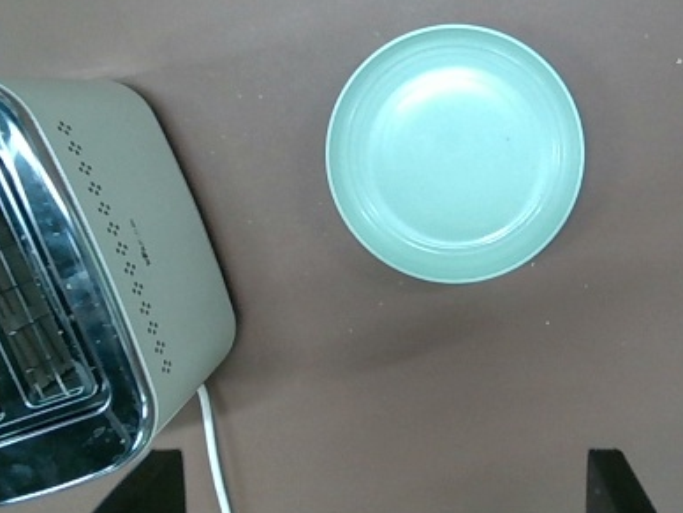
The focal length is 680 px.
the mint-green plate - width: 198 mm.
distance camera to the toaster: 376 mm.
